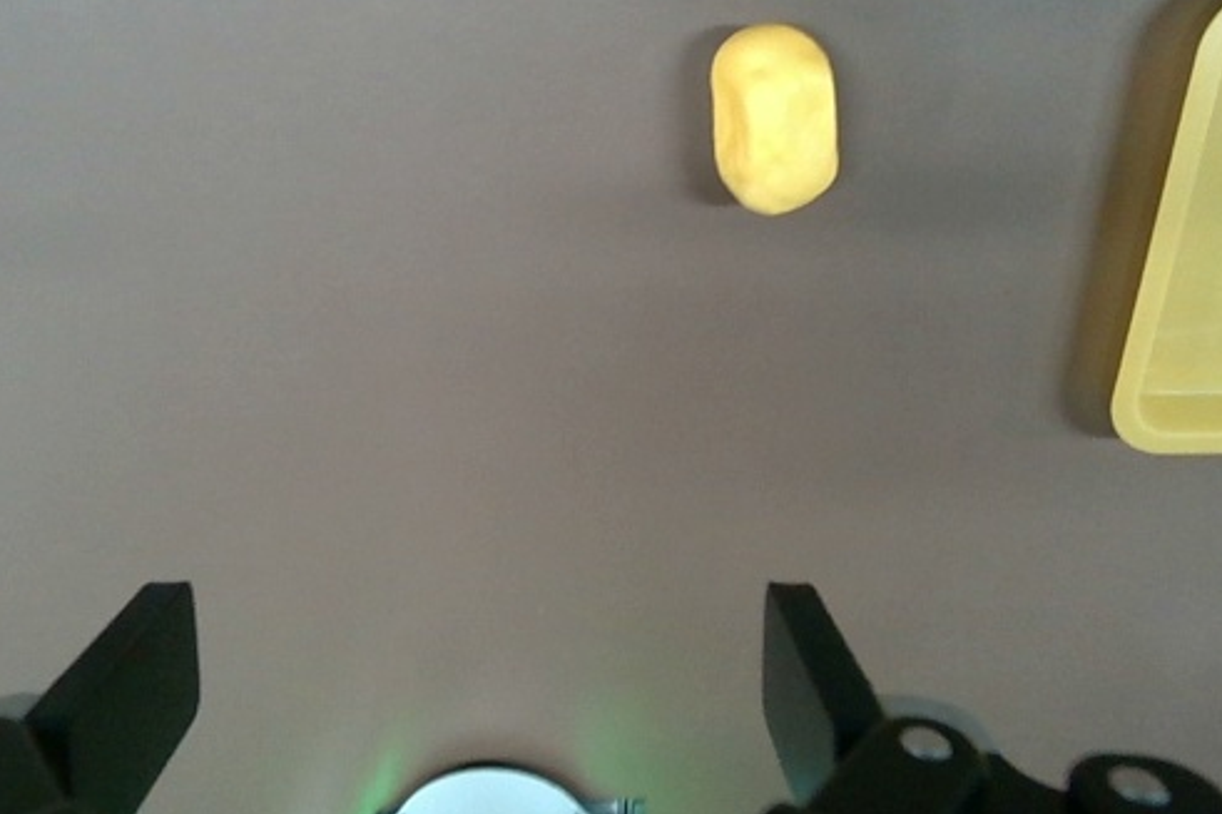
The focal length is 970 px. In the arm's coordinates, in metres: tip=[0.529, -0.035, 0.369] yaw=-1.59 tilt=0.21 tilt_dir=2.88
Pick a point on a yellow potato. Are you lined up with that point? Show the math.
Yellow potato: at (775, 128)
Spot straight below the gripper: (555, 204)
Error right in the image: about 0.103 m
Error up in the image: about 0.046 m
Image right, in the arm's axes = (cos(yaw), sin(yaw)) = (cos(-1.59), sin(-1.59)) = (-0.019, -1.000)
Image up, in the arm's axes = (-sin(yaw), cos(yaw)) = (1.000, -0.019)
Move = error right * image right + error up * image up = 0.103 * (-0.019, -1.000) + 0.046 * (1.000, -0.019) = (0.044, -0.104) m
Target = tip + move = (0.529, -0.035) + (0.044, -0.104) = (0.573, -0.139) m
Length of the move = sqrt(0.044^2 + (-0.104)^2) = 0.113 m
Lined up (within 0.02 m)? 0.113 >= 0.02, so no
